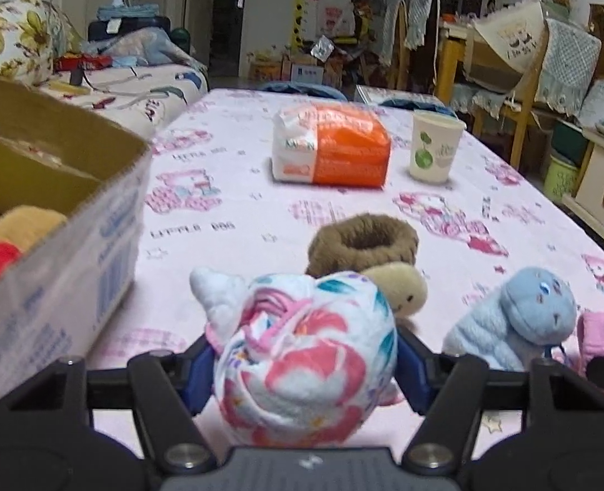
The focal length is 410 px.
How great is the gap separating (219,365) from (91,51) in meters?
1.808

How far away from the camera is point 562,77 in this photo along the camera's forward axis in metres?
1.414

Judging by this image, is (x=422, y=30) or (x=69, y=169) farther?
(x=422, y=30)

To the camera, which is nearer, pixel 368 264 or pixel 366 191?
pixel 368 264

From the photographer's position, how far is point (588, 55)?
1.354 m

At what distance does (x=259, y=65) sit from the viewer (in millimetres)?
3474

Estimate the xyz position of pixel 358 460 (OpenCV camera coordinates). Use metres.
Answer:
(0.009, 0.034, 0.059)

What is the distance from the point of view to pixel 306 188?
1.338 ft

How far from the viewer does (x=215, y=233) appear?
31.4 cm

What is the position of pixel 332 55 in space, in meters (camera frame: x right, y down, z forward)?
(0.264, -1.665, 3.400)

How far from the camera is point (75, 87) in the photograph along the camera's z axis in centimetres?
113.0

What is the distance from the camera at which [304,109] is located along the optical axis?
0.417m

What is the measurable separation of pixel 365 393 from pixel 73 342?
0.131 meters

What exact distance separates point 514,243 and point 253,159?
0.968ft

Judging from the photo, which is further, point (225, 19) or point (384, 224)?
point (225, 19)

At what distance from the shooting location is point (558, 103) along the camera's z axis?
1.481 meters

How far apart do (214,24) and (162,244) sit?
4.243 meters

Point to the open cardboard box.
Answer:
(36, 198)
